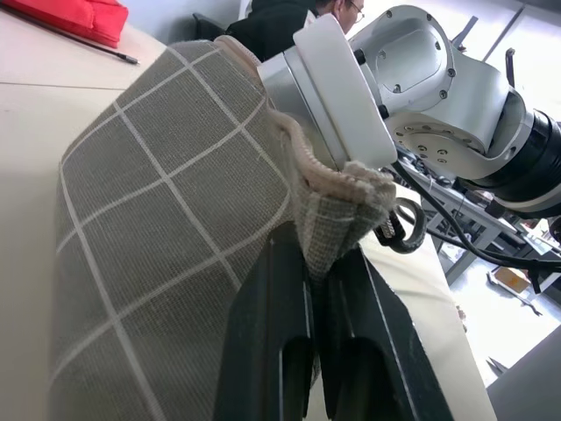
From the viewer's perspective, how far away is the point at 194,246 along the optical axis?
10.7 centimetres

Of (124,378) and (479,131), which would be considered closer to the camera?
(124,378)

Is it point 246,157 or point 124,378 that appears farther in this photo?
point 246,157

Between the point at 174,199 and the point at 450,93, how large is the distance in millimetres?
160

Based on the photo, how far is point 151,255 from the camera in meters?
0.108

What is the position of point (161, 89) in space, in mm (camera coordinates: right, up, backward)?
(-49, 52, -147)

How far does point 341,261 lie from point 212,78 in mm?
101

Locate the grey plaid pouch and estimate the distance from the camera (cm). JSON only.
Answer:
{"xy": [158, 219], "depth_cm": 11.6}

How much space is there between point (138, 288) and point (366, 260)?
0.069 meters

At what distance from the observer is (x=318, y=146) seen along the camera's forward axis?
98mm

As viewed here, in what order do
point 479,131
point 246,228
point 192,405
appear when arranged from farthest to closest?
point 479,131
point 246,228
point 192,405

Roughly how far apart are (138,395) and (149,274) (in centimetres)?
3.3

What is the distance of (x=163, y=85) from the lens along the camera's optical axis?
14.8cm

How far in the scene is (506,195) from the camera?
0.795 feet

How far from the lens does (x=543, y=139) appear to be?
0.208 m

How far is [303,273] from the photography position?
0.066 metres

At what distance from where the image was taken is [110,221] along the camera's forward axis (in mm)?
124

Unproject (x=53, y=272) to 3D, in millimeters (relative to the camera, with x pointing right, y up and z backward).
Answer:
(-83, -22, -127)
